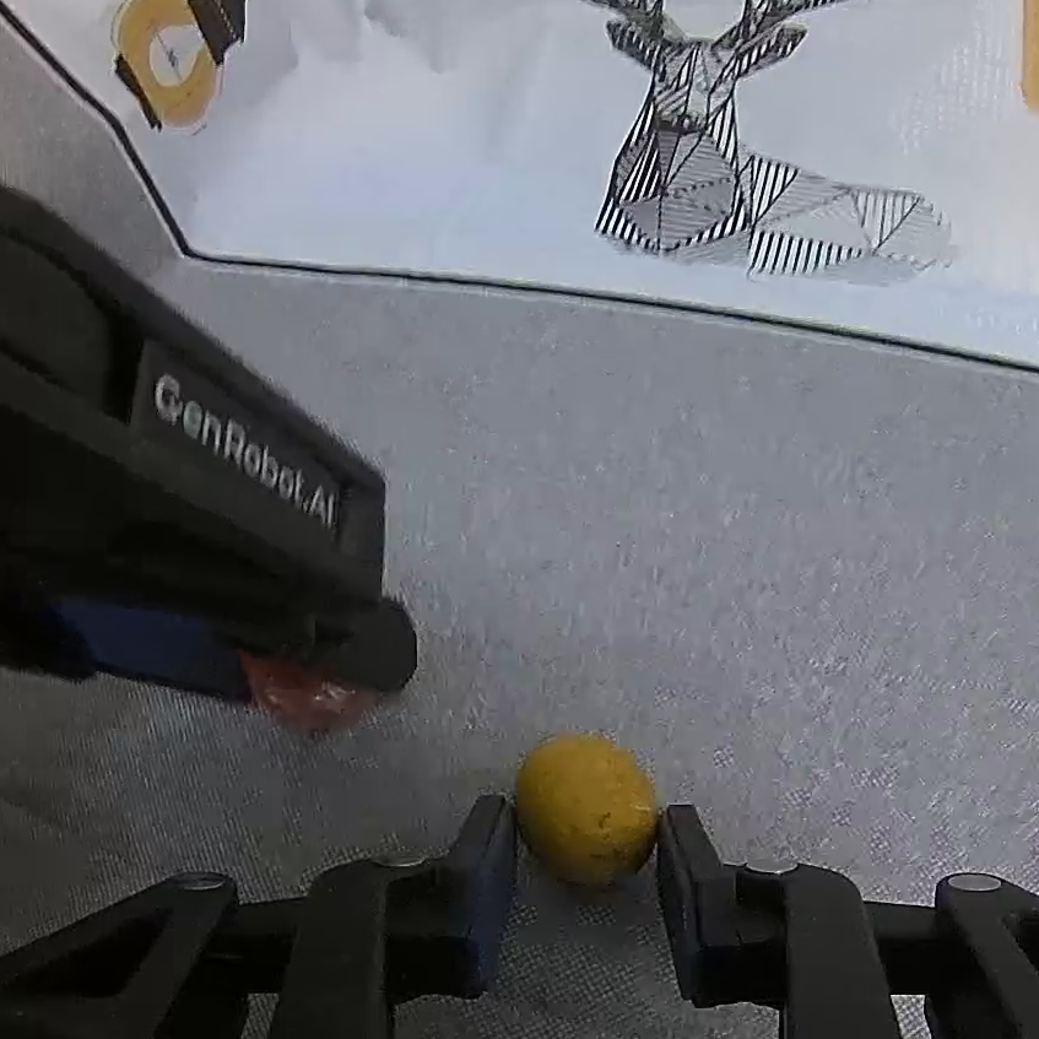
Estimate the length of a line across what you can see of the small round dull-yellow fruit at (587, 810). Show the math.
Actual span ≈ 2.8 cm
Endpoints: (572, 734), (603, 888)
Span in the image = sqrt((603 - 572)^2 + (888 - 734)^2) = 157 px
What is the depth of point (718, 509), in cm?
22.8
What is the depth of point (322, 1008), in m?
0.069
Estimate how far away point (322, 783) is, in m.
0.191
